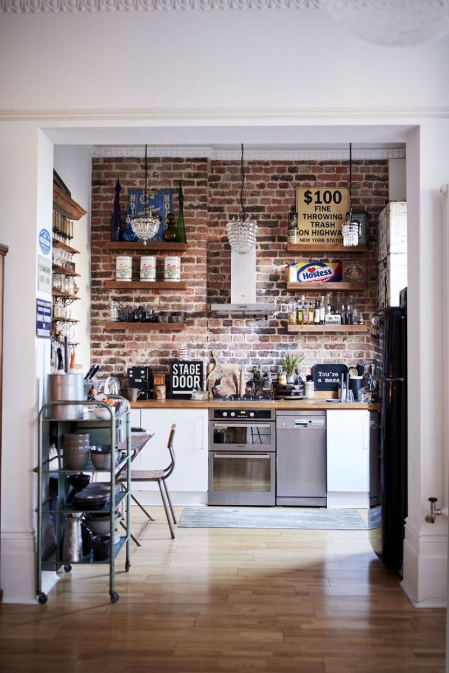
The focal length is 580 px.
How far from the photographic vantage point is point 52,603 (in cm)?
333

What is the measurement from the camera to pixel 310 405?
548 centimetres

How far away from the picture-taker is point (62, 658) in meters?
2.69

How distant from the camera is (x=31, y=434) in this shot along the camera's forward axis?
11.3 feet

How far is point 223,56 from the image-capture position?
342 centimetres

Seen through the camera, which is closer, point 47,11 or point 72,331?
point 47,11

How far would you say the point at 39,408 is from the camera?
3.49 metres

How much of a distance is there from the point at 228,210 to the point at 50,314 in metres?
3.08

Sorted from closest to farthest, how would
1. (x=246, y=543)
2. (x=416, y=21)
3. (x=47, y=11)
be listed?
(x=416, y=21) → (x=47, y=11) → (x=246, y=543)

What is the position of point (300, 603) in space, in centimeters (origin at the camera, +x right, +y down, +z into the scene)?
(43, 152, 331)

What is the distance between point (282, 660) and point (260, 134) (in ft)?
9.40

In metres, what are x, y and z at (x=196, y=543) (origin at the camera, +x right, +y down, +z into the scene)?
(-0.21, 1.56, 4.38)

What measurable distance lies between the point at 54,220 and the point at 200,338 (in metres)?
2.06

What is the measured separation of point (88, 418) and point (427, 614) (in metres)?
2.20

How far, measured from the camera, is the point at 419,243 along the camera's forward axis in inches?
135

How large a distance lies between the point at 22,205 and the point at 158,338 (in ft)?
9.50

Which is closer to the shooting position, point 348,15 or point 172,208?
point 348,15

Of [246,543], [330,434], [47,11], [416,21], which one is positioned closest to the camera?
[416,21]

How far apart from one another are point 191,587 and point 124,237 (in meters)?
3.75

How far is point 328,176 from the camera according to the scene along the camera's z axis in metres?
6.24

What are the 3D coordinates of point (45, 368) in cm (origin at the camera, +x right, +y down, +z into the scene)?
(-111, 20, 360)

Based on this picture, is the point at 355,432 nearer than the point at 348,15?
No

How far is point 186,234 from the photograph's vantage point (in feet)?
20.2
